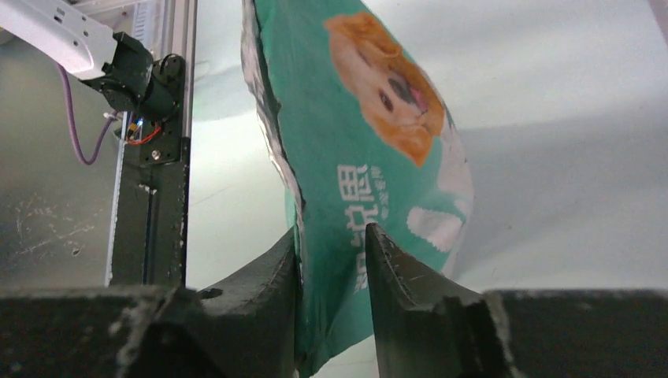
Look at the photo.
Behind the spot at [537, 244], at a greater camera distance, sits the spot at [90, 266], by 0.107 meters.
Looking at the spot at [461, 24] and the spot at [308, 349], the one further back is the spot at [461, 24].
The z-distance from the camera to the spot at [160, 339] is 0.039 meters.
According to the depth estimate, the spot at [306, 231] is 0.127 meters from the camera.
